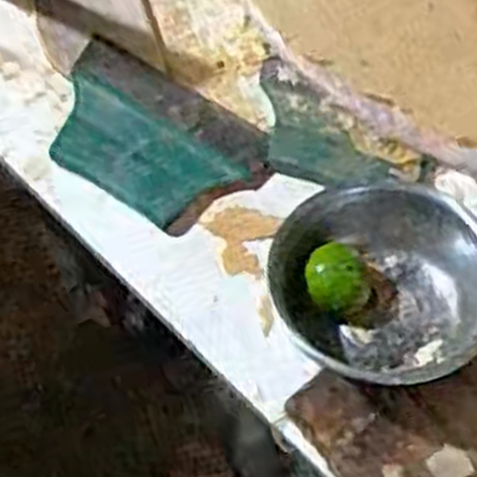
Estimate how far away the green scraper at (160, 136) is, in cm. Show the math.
Edges: (70, 68), (261, 185)
Real size ≈ 19.2 cm
Apparent size = √((261 - 70)² + (185 - 68)²) = 224 px
Focal length ≈ 950 px
Distance = focal length × real size / apparent size = 950 × 19.2 / 224 = 81.4 cm
